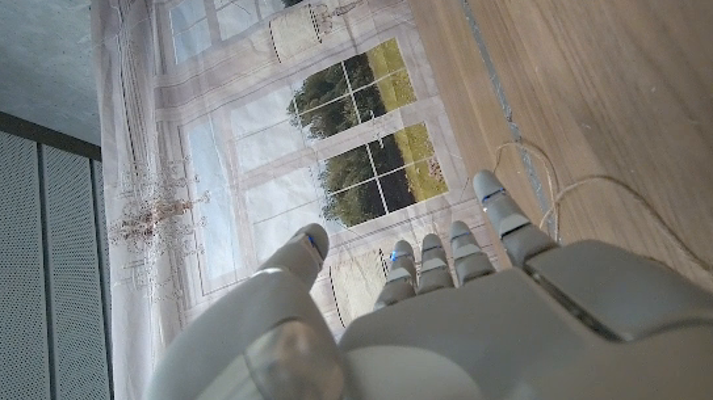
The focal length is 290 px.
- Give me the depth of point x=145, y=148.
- 76 centimeters
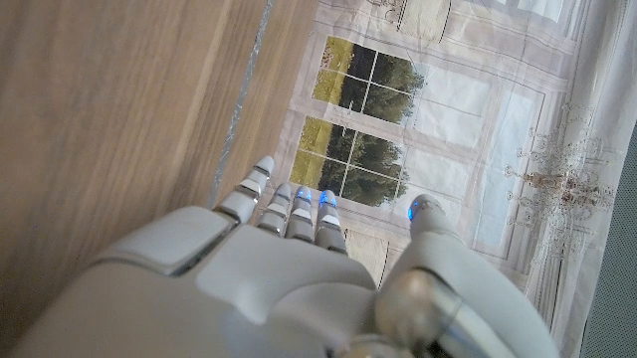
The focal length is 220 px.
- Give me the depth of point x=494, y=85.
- 54 centimeters
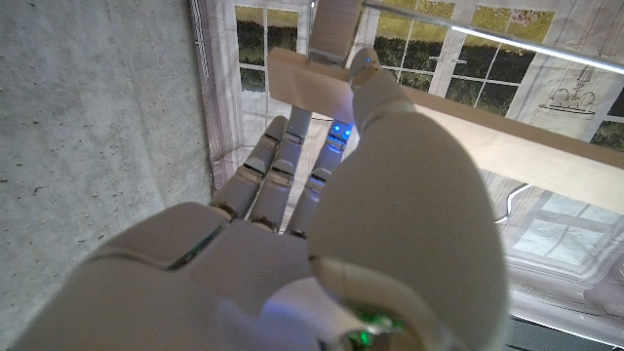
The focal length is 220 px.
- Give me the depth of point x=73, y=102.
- 40 centimeters
